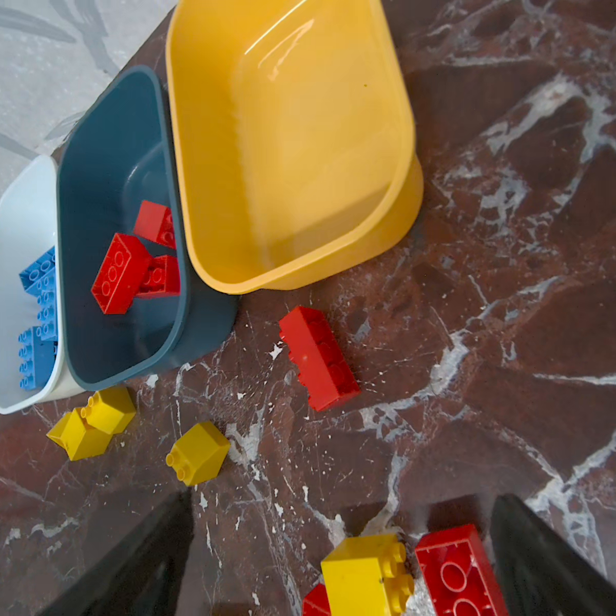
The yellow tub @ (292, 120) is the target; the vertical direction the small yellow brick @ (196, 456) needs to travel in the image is up.
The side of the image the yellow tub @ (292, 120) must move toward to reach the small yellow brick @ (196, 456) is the left.
